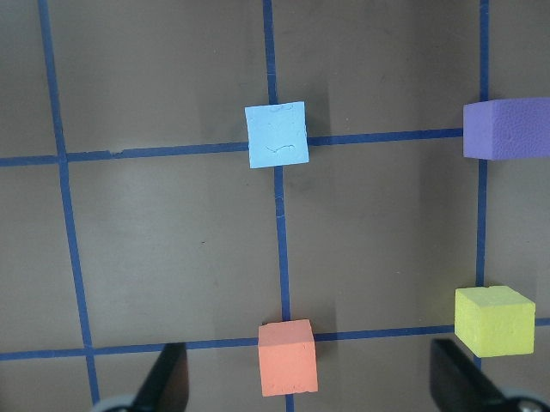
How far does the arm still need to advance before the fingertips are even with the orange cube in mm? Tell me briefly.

That'd be 265 millimeters.

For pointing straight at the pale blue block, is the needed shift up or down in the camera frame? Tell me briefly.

Up, in the image.

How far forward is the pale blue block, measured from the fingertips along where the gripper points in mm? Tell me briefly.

248 millimeters more.

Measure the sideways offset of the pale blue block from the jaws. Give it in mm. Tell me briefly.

About 12 millimeters to the left.

